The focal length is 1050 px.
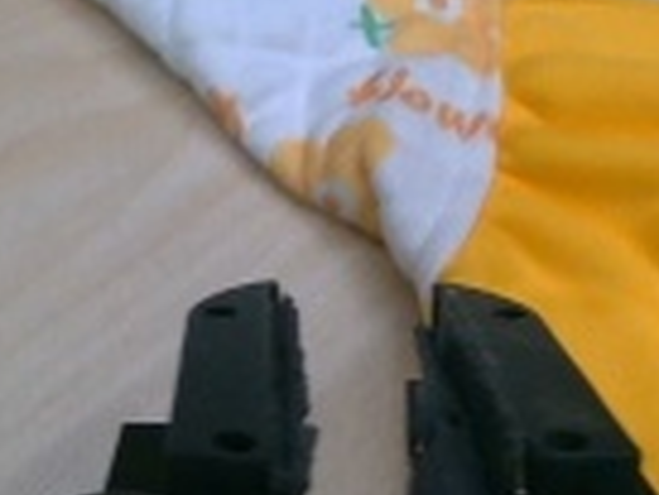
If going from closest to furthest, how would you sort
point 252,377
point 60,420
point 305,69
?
point 252,377
point 60,420
point 305,69

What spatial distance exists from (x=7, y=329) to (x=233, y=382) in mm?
66

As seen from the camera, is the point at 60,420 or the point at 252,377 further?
the point at 60,420

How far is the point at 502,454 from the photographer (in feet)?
0.266

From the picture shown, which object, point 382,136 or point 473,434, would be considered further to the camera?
point 382,136

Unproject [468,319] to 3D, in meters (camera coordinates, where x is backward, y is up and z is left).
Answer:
(-0.099, -0.007, -0.013)

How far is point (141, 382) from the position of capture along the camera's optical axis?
14.1 centimetres

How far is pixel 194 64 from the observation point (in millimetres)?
167

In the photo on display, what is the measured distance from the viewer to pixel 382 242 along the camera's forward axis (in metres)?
0.158

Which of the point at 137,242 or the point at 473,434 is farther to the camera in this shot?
the point at 137,242

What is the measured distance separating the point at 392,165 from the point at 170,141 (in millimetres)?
36

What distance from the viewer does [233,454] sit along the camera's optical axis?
79 millimetres

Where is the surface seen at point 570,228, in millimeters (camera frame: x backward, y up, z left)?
(-153, 3, -34)

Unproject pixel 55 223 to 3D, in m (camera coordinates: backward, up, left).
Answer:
(-0.154, 0.003, 0.041)

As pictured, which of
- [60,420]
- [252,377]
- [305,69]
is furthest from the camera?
[305,69]

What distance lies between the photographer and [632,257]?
0.151 metres

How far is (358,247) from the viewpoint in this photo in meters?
0.157

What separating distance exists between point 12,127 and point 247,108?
0.122ft

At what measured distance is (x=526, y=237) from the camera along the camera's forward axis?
0.152 metres

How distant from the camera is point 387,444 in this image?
14.0cm

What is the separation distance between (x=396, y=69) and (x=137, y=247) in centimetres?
4.9

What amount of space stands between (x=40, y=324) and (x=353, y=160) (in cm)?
5.1

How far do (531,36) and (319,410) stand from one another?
7.4 centimetres
